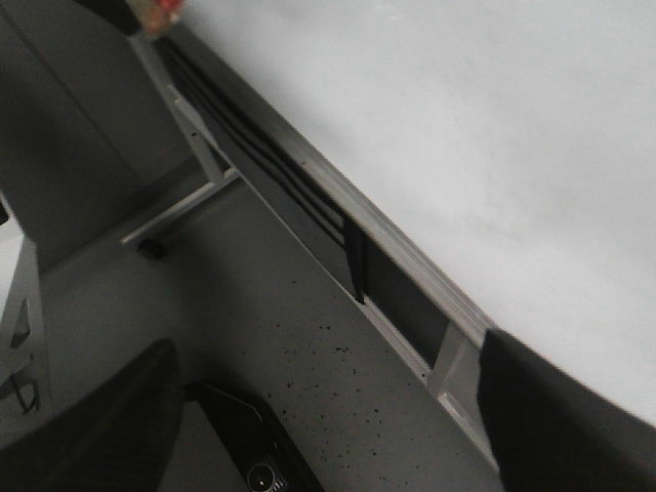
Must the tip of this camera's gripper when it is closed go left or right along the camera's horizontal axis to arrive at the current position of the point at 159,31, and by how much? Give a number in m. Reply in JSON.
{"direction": "left", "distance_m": 0.085}

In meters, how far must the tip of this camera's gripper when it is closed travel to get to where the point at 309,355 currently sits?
1.059

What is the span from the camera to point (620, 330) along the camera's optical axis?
0.252 metres

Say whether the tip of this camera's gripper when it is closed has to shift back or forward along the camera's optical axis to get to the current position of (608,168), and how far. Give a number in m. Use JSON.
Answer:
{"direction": "forward", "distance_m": 0.128}

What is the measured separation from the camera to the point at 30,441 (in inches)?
2.85

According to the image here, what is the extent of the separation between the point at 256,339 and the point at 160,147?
516 mm

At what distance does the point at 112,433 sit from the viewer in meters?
0.079

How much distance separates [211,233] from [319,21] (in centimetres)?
103.7

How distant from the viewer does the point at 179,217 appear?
1353 mm

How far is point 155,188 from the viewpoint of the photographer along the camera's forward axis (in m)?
1.302

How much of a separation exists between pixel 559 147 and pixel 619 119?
0.097ft

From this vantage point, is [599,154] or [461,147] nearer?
[599,154]

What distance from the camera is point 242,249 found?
1297mm

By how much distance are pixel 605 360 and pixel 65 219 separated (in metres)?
1.250

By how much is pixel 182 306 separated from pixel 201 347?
120 millimetres

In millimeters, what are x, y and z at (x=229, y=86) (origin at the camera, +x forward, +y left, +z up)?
(424, 87, 125)

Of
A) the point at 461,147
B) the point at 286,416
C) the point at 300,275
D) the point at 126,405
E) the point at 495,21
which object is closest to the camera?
the point at 126,405

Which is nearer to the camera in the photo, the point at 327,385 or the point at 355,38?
the point at 355,38

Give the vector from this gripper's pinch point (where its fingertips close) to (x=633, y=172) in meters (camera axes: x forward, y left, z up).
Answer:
(0.121, -0.141, 0.061)

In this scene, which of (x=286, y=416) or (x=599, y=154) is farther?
(x=286, y=416)

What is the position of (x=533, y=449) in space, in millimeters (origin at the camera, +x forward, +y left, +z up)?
(89, -35, -38)

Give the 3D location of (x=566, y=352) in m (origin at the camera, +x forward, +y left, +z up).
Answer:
(0.272, -0.126, -0.063)

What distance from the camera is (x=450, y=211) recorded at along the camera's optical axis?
307 millimetres

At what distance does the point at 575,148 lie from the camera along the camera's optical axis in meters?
0.254

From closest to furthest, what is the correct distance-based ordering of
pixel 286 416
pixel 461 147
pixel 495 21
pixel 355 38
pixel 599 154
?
pixel 599 154 → pixel 495 21 → pixel 461 147 → pixel 355 38 → pixel 286 416

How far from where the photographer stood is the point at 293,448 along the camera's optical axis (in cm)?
101.7

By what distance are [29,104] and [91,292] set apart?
1.724ft
